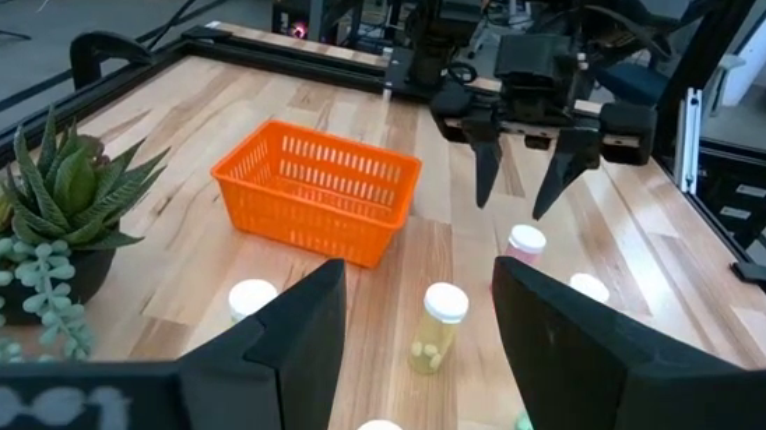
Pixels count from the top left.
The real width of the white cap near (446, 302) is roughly 1.0 inches.
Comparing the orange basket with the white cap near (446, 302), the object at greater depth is the orange basket.
